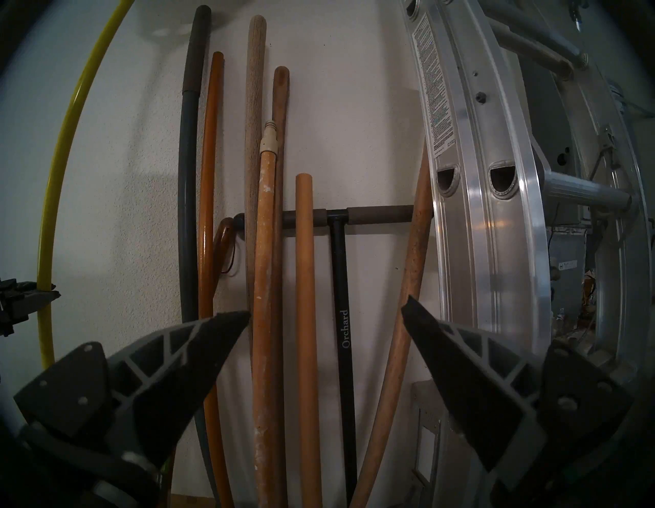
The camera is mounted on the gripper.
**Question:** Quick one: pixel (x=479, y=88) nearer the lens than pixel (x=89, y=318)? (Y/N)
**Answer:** Y

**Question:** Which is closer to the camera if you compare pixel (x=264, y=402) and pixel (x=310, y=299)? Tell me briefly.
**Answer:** Pixel (x=264, y=402), by the look of it.

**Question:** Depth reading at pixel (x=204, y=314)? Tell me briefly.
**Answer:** Looks like 37.1cm.

